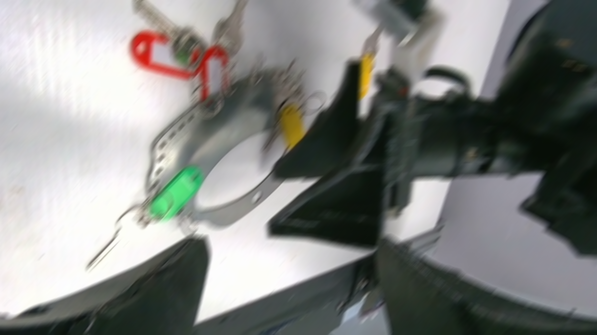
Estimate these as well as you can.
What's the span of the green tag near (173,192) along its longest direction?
about 5.1 cm
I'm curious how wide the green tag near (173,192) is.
about 2.2 cm
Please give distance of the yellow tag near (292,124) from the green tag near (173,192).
about 13.2 cm
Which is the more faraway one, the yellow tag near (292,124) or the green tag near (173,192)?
the yellow tag
